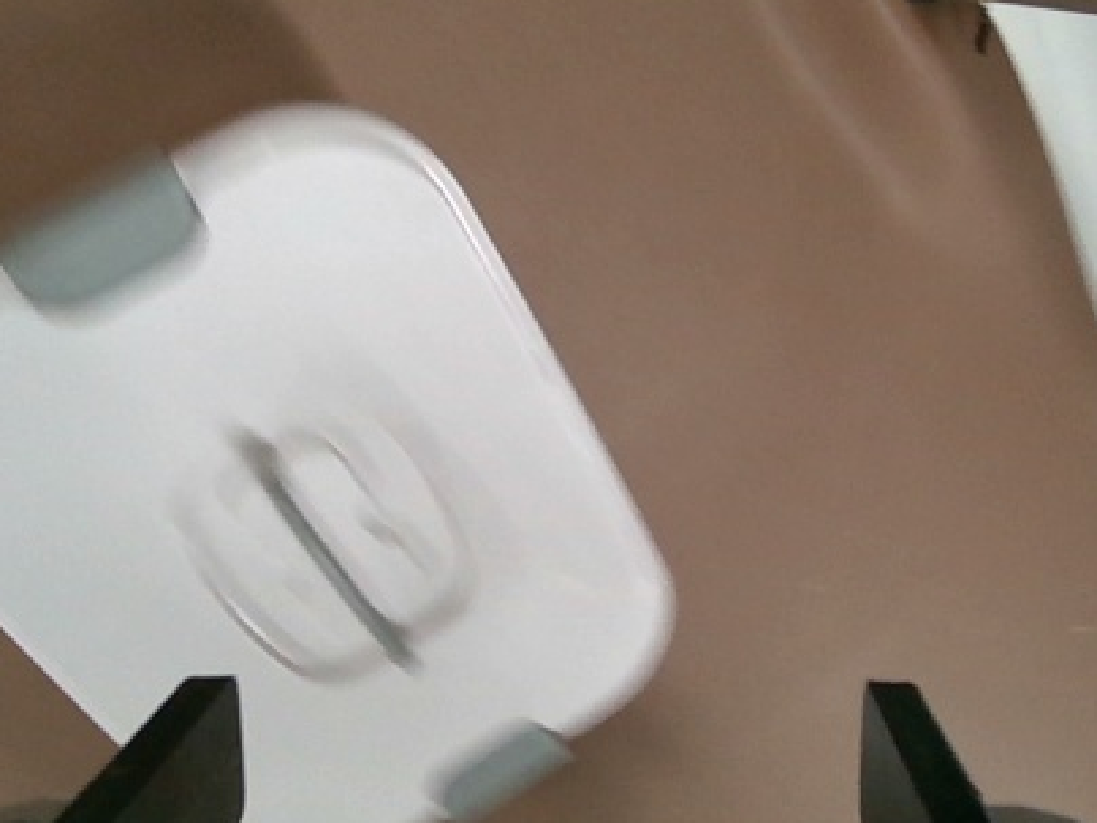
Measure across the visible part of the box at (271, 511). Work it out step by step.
Real span: about 23.6 cm
Edge pixels: (23, 647), (554, 357)
Apparent span = sqrt((554 - 23)^2 + (647 - 357)^2) = 605 px
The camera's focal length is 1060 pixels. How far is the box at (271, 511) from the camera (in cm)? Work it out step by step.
Distance = focal length * real span / apparent span = 1060 * 23.6 / 605 = 41.3 cm
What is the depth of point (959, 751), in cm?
87.4
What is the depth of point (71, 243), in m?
0.36
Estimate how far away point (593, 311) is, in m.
0.61
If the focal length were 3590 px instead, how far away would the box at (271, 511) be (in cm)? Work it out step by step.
Distance = focal length * real span / apparent span = 3590 * 23.6 / 605 = 140.0 cm
